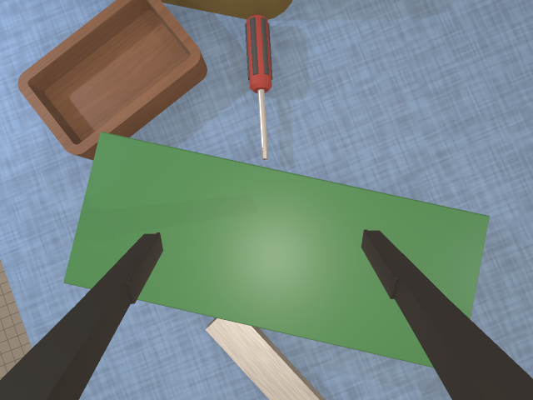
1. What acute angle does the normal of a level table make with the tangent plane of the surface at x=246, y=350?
90 deg
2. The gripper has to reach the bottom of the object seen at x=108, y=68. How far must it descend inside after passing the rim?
1.8 centimeters
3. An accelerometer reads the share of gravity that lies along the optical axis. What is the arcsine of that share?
87 deg
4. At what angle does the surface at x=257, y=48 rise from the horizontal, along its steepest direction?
5 deg
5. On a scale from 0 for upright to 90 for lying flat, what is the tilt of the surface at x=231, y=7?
0 deg
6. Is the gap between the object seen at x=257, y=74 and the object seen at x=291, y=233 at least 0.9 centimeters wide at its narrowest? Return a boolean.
true
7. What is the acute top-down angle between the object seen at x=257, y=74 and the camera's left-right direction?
87 deg
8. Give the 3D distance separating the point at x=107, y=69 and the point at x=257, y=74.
13.2 centimeters
